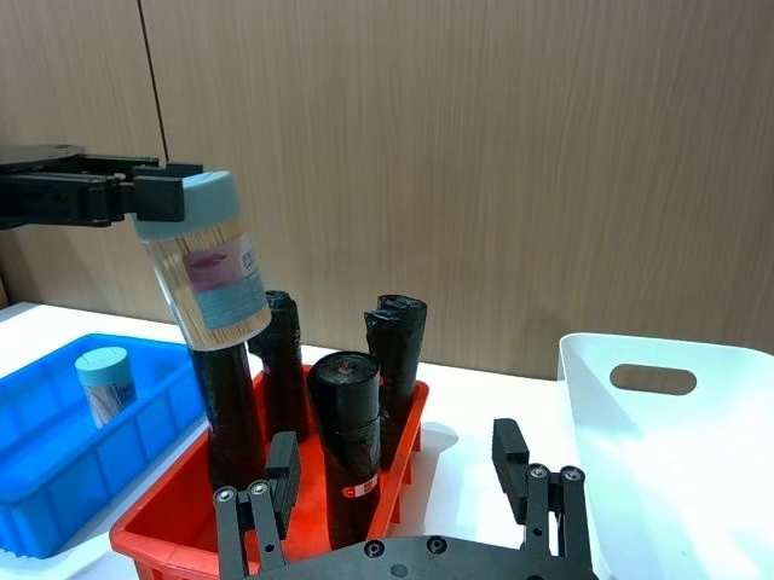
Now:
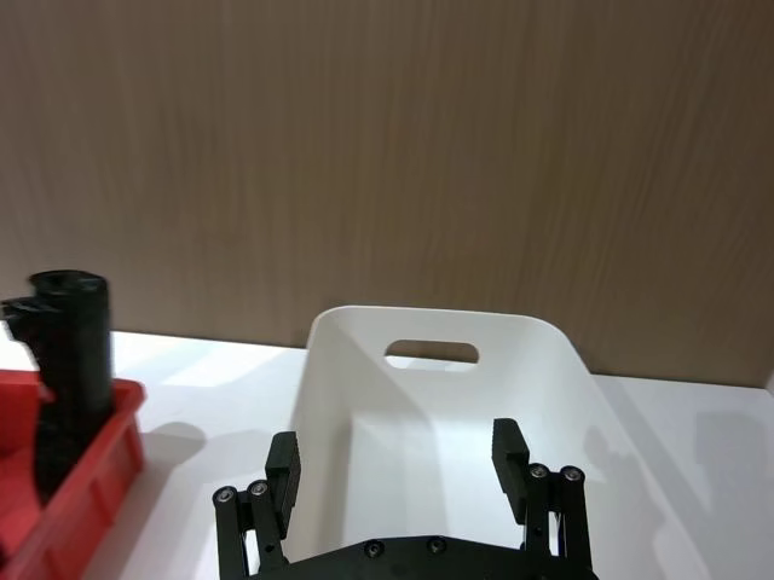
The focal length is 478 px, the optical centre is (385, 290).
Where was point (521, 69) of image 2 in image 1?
[732, 144]
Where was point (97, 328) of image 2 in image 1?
[419, 335]
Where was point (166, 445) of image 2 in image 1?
[430, 436]
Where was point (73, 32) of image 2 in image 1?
[377, 138]
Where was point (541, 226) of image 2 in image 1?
[749, 274]
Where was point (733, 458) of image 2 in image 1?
out of view
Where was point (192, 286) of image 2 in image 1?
[431, 321]
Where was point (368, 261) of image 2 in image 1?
[582, 303]
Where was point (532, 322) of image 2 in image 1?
[751, 353]
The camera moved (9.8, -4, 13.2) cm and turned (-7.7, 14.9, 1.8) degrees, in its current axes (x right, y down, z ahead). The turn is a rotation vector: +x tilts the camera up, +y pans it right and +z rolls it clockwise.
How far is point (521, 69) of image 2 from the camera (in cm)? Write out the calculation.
In image 1: (732, 144)
Lens distortion: small
Corrected for the turn = (732, 144) rotated by (7.7, -14.9, -1.8) degrees = (576, 88)
Parallax in x = 576 - 521 = 55 px
Pixels from centre = 576 - 385 = 191 px
Depth = (focal length × move right - pixels from centre × move ahead) / parallax = (478 × 9.8 - 191 × 13.2) / 55 = (4684.4 - 2521.2) / 55 = 2163.2 / 55 = 39.3 cm
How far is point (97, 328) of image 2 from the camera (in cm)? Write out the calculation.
In image 1: (419, 335)
Lens distortion: small
Corrected for the turn = (419, 335) rotated by (7.7, -14.9, -1.8) degrees = (294, 271)
Parallax in x = 294 - 97 = 197 px
Pixels from centre = 294 - 385 = -91 px
Depth = (focal length × move right - pixels from centre × move ahead) / parallax = (478 × 9.8 - (-91) × 13.2) / 197 = (4684.4 - (-1201.2)) / 197 = 5885.6 / 197 = 29.9 cm
